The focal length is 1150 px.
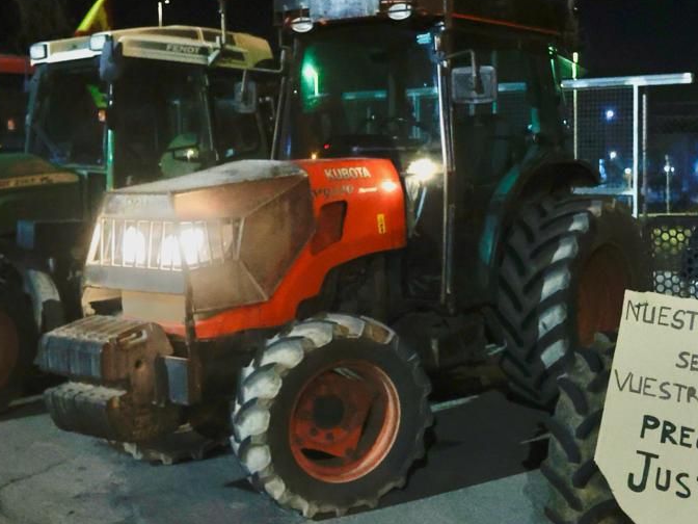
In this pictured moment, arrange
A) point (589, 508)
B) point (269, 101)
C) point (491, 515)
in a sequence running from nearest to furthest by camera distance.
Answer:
point (589, 508) < point (491, 515) < point (269, 101)

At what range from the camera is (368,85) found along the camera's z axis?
7.18m

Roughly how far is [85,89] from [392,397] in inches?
180

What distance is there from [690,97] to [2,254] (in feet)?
24.1

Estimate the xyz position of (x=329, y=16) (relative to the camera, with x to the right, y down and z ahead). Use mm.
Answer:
(-109, -1484, 6934)

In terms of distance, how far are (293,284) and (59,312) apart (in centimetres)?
277

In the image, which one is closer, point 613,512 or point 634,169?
point 613,512

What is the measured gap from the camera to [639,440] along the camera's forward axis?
405 centimetres

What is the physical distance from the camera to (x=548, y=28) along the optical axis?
7.68 meters

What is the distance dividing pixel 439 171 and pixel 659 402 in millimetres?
2937

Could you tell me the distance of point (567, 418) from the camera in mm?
4296

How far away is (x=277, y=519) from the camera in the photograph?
5.81 m

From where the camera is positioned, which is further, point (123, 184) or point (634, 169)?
point (634, 169)

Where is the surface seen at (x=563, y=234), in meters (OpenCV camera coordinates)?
(1.32, -0.17, 6.93)

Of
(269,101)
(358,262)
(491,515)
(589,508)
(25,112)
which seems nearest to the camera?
(589,508)

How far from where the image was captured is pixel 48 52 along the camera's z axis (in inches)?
361

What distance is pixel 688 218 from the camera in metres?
4.34

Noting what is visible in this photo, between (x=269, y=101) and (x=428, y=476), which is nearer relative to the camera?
(x=428, y=476)

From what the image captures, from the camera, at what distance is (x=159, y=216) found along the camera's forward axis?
19.7 ft

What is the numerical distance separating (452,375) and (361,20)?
3.16 m

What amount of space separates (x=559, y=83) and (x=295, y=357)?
3407 mm

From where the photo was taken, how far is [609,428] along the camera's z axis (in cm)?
411

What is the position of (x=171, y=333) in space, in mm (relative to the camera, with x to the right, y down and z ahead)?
(-878, 355, 5905)
